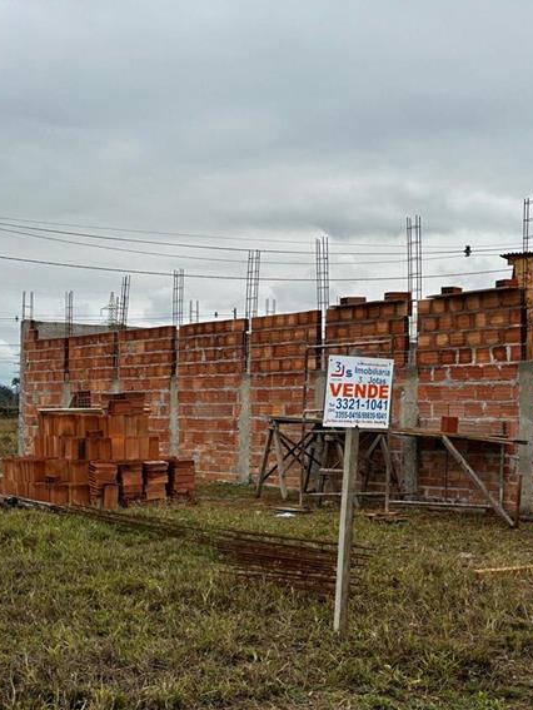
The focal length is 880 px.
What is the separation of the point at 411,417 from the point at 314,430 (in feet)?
4.22

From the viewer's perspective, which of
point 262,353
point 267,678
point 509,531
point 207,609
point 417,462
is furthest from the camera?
point 262,353

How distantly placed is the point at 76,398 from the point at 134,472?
6.72 m

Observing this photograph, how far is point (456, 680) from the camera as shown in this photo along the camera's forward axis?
476cm

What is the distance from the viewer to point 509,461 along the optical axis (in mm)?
10256

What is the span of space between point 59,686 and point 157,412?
439 inches

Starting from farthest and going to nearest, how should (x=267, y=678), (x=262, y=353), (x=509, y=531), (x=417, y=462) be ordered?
(x=262, y=353)
(x=417, y=462)
(x=509, y=531)
(x=267, y=678)

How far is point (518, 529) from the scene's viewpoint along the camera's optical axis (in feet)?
30.9

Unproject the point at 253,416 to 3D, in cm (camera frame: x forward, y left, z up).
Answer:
(1386, 21, -97)

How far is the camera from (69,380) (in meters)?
18.5

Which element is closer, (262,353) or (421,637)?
(421,637)

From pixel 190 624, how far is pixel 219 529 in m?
2.48

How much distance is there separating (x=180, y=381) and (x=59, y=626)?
31.6ft

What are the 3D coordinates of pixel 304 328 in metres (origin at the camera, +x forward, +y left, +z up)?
(13.09, -0.57, 0.38)

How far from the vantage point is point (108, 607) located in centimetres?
634

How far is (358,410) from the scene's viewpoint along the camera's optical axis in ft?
18.6

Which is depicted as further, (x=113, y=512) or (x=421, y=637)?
(x=113, y=512)

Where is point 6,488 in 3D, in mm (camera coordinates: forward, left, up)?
(12401, 3636, -1879)

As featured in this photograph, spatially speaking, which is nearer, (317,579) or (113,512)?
(317,579)

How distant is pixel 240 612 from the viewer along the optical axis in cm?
600

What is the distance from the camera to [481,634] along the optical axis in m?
5.31

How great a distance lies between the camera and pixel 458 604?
5.92 m

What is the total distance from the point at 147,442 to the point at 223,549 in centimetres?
452
